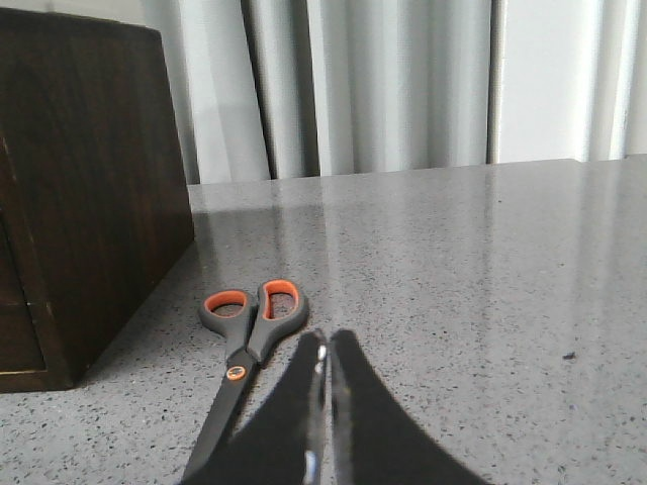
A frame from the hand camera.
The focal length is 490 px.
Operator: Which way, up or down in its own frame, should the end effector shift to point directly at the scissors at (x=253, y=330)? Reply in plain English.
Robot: To aim directly at the scissors at (x=253, y=330), the end effector must shift, in its own frame, down.
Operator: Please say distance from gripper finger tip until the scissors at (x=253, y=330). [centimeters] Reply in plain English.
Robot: The fingertips are 21.6 cm from the scissors at (x=253, y=330).
